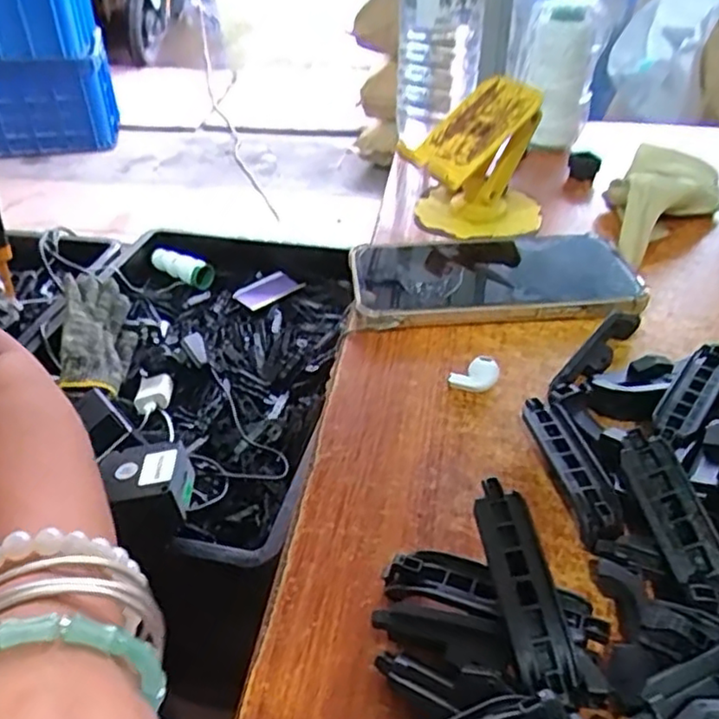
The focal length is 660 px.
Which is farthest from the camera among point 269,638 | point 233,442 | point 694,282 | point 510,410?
point 233,442

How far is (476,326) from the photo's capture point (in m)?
0.375

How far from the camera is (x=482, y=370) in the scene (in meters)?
0.328

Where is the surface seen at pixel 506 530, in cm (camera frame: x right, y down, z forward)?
(5.0, 5.8, 22.6)

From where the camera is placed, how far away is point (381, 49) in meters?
1.967

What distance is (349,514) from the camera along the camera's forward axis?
273 millimetres

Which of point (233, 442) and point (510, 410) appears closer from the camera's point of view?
point (510, 410)

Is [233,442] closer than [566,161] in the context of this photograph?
No

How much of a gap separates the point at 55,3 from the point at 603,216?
7.060 feet

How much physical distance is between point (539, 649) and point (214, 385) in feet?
2.258

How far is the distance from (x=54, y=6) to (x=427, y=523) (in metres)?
2.326

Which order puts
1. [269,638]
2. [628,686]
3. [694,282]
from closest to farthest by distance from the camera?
[628,686] < [269,638] < [694,282]

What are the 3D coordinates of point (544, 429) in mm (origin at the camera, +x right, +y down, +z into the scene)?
(82, 31, 293)

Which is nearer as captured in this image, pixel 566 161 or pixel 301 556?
pixel 301 556

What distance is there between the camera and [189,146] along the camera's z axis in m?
2.351

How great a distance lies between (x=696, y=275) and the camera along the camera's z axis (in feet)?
1.439

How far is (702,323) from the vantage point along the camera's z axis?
37.9 cm

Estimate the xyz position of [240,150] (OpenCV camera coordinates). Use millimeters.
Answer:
(-401, -705, 2231)

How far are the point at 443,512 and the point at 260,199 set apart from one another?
177.1 cm

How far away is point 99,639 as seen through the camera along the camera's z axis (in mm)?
164

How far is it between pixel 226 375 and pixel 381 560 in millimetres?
644

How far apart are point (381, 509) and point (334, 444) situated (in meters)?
0.043

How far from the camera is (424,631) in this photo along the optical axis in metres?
0.220
